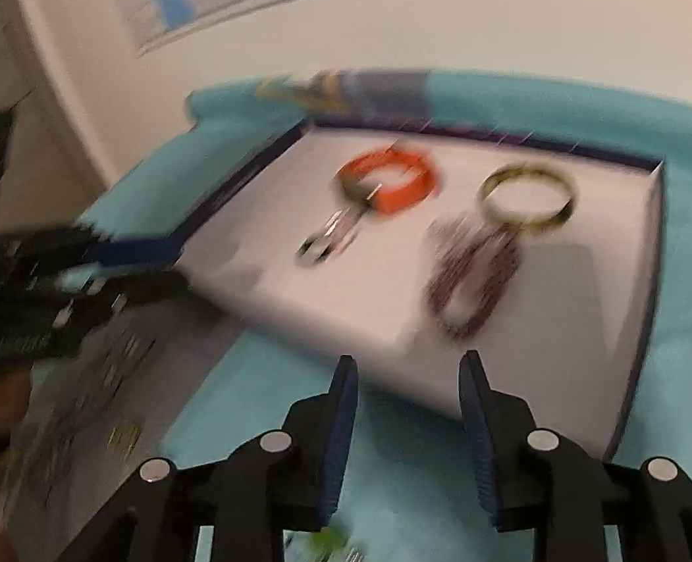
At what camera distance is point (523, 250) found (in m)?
0.21

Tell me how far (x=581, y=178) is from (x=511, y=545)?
0.21 meters

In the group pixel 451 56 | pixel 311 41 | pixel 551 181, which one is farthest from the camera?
pixel 311 41

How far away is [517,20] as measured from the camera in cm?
24.2

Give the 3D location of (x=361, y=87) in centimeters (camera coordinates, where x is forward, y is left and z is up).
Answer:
(36.5, -1.1, 19.0)

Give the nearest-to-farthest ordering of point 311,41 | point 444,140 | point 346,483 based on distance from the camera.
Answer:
point 346,483, point 444,140, point 311,41

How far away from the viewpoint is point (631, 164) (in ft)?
0.64

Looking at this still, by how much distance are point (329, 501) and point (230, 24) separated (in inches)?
21.39

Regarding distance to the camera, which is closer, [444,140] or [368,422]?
[368,422]

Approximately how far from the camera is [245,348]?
0.23m

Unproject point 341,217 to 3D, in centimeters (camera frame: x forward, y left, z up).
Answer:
(27.2, 0.3, 4.3)

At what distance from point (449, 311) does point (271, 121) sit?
0.38 metres

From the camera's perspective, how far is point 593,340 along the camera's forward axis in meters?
0.16

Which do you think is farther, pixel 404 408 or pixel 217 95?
pixel 217 95

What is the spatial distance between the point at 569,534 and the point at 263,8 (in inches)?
20.01

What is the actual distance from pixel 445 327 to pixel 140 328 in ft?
0.71

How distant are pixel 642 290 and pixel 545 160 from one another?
0.11 metres

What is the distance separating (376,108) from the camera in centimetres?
37.0

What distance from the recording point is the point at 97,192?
4.206ft

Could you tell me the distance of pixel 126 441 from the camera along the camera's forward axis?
0.678ft

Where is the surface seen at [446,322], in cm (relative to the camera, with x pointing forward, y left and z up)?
(19.4, -4.9, -2.0)

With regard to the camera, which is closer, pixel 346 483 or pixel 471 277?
pixel 346 483

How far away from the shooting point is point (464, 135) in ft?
0.86
